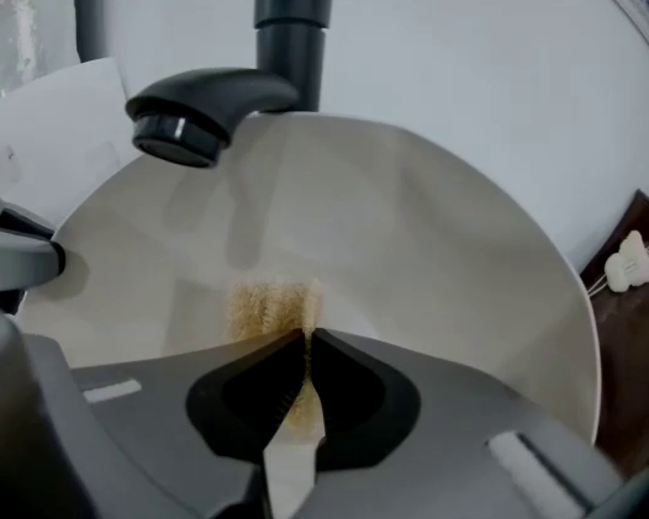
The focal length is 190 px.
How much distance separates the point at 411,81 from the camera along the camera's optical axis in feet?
0.39

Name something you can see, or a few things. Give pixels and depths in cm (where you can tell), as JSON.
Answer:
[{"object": "pan", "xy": [449, 260]}, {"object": "thin yellowish sponge", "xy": [272, 302], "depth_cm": 12.3}, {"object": "faucet spout", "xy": [185, 130], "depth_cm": 3.0}]

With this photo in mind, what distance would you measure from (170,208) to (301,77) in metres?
0.12

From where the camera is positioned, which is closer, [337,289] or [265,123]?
[265,123]

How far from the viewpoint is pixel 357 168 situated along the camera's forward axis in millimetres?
99

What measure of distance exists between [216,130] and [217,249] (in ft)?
0.35

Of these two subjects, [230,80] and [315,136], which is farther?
[315,136]

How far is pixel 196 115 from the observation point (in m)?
0.03

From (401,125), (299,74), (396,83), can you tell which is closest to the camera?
(299,74)

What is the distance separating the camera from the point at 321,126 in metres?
0.08

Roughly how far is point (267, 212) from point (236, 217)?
2.3 centimetres

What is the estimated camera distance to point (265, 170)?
10.4cm

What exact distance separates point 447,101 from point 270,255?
21.2cm

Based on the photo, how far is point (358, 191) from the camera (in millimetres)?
108

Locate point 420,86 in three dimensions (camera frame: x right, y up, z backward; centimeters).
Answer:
(9.2, 15.5, -12.0)

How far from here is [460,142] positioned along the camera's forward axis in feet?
0.47

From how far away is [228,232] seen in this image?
0.405ft

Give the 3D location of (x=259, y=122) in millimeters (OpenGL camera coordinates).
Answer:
(-35, 76, -83)
